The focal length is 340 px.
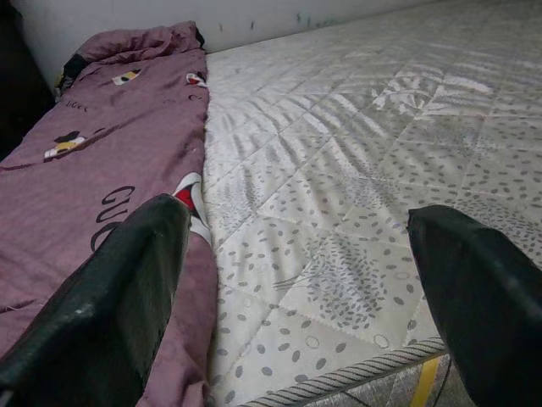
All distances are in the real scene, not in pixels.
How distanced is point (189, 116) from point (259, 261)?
44.3cm

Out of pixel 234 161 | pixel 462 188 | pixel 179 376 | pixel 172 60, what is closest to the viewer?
pixel 179 376

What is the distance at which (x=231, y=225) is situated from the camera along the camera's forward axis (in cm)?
38.5

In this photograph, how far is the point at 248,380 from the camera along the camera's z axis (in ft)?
0.773

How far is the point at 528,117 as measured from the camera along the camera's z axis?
467mm

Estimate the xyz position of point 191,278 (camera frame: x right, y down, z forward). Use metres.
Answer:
(-0.064, 0.063, 0.282)

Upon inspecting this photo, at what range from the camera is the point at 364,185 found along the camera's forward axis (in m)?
0.407

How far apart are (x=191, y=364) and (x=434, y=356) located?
0.158 meters

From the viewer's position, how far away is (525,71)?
1.990 feet

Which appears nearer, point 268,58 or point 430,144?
point 430,144

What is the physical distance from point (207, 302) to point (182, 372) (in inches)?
2.69

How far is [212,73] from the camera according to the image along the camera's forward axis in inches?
41.38

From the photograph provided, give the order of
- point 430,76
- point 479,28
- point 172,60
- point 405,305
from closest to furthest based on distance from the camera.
point 405,305 < point 430,76 < point 479,28 < point 172,60

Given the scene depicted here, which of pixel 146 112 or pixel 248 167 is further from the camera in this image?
pixel 146 112

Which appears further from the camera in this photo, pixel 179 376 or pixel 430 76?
pixel 430 76

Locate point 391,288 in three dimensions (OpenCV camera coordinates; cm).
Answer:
(9.6, 7.0, 27.6)

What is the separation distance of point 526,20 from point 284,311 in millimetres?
1062

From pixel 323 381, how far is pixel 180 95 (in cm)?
74.3

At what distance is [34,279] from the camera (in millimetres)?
340

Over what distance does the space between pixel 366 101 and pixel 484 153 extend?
262mm

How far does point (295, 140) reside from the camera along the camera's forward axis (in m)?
0.546

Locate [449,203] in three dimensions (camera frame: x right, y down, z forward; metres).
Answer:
(0.181, 0.003, 0.351)

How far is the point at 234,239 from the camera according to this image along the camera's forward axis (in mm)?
363
